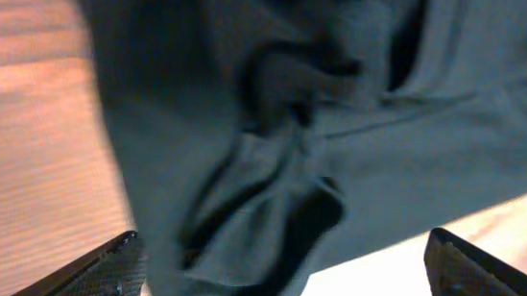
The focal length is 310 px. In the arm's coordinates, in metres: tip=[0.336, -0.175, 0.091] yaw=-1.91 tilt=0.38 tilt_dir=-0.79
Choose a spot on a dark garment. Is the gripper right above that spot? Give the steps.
Dark garment: at (347, 95)
Where the gripper would land: (250, 174)
Offset right in the picture ≈ 0.055 m
Offset up in the picture ≈ 0.047 m
Picture right, in the arm's axes = (cos(yaw), sin(yaw)) = (cos(-1.91), sin(-1.91)) = (-0.333, -0.943)
Picture up, in the arm's axes = (-sin(yaw), cos(yaw)) = (0.943, -0.333)
Move = offset right × picture right + offset up × picture up = 0.055 × (-0.333, -0.943) + 0.047 × (0.943, -0.333) = (0.026, -0.068) m
Target = tip + move = (0.336, -0.175) + (0.026, -0.068) = (0.362, -0.243) m
Length of the move = √(0.026² + (-0.068)²) = 0.073 m
Lined up (within 0.02 m)? 0.073 ≥ 0.02, so no
